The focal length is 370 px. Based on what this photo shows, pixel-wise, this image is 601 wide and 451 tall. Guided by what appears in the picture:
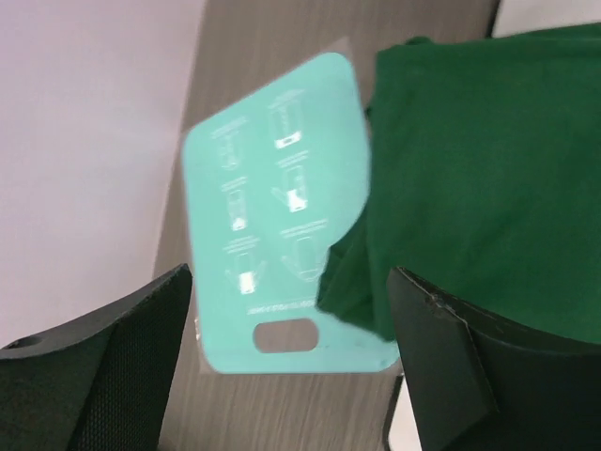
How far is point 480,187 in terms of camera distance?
0.25 metres

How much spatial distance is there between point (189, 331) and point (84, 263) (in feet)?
0.48

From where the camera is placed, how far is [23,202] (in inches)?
14.35

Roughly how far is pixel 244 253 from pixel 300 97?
17.6cm

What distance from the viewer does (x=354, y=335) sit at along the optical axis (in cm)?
32.6

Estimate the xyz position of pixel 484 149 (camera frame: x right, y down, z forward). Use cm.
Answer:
(12.6, -5.4, 25.3)

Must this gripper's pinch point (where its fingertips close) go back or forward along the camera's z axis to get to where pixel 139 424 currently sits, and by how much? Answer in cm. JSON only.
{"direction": "back", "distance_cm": 5.1}

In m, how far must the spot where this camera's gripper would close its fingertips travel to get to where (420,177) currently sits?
0.15

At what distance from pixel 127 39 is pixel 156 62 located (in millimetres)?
40

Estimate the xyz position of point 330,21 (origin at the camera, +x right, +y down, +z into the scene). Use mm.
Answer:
(28, -203, 360)

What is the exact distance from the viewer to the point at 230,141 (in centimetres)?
43.1

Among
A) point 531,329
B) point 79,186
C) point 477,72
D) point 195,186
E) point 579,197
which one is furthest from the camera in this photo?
point 195,186

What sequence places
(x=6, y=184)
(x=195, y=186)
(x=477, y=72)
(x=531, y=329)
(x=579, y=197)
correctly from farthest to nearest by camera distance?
(x=195, y=186), (x=6, y=184), (x=477, y=72), (x=579, y=197), (x=531, y=329)

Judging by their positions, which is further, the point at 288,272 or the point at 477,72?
the point at 288,272

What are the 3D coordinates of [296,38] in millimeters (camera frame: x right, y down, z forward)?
(-5, -197, 383)

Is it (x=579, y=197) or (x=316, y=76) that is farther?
(x=316, y=76)

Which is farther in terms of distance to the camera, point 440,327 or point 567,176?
point 567,176

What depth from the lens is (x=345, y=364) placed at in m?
0.33

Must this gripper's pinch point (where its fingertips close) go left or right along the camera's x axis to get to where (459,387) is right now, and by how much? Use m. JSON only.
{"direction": "right", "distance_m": 0.042}

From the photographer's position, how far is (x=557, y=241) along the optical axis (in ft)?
0.76

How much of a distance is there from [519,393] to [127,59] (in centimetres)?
47.7

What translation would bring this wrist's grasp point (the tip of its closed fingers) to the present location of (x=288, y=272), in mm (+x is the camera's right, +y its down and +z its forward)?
(-9, 27, 222)

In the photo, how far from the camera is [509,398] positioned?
0.07 metres

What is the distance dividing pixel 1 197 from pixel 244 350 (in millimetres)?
282

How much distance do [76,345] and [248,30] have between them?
434 mm

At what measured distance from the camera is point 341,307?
0.31m

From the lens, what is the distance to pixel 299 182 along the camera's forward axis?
1.217 ft
